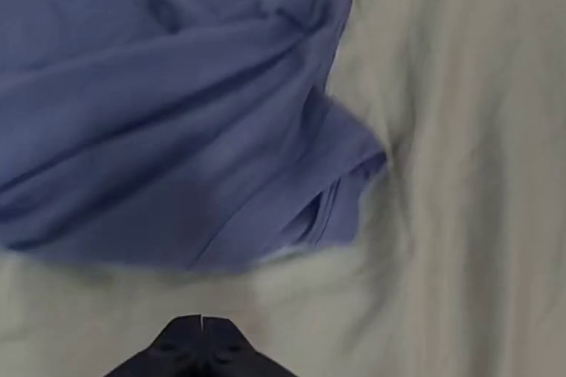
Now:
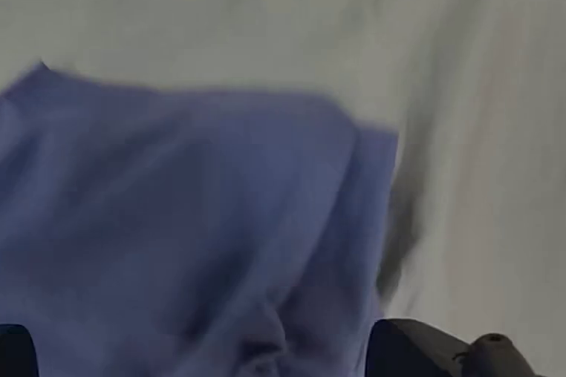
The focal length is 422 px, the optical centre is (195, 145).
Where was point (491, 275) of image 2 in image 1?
[519, 218]
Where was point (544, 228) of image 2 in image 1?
[556, 165]
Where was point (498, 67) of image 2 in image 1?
[480, 34]
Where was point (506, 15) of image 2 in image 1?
out of view
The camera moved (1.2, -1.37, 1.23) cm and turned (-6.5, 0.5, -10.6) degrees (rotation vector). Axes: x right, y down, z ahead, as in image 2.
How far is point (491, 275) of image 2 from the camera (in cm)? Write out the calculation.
Match in image 1: (519, 218)
Lens distortion: too large to triangulate
Depth by eye ≈ 14.5 cm
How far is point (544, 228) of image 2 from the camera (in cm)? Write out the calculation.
Match in image 1: (556, 165)
Lens distortion: too large to triangulate
Depth by eye ≈ 14.7 cm
